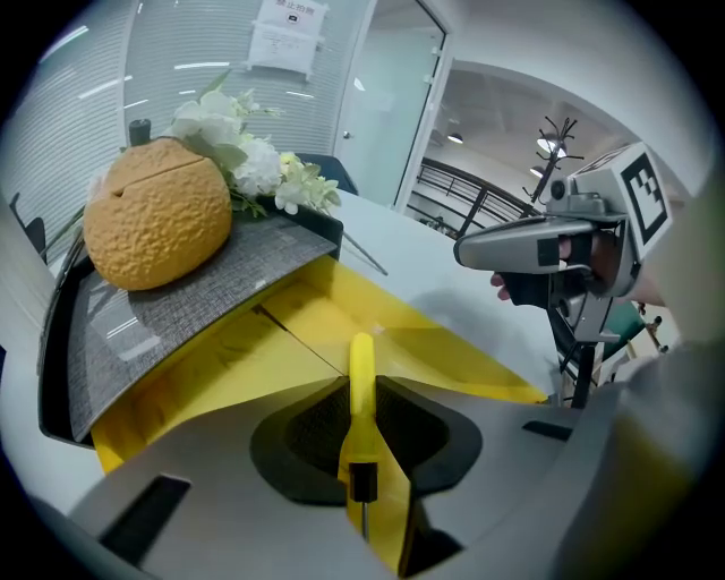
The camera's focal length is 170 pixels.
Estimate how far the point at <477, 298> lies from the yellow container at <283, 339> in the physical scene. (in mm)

256 mm.

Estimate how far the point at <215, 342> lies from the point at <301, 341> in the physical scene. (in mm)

68 mm.

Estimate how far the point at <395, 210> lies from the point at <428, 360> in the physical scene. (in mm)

1949 mm.

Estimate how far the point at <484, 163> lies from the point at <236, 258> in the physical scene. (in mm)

4504 mm.

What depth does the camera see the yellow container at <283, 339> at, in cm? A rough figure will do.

12 cm.

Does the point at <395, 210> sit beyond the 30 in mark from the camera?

Yes.

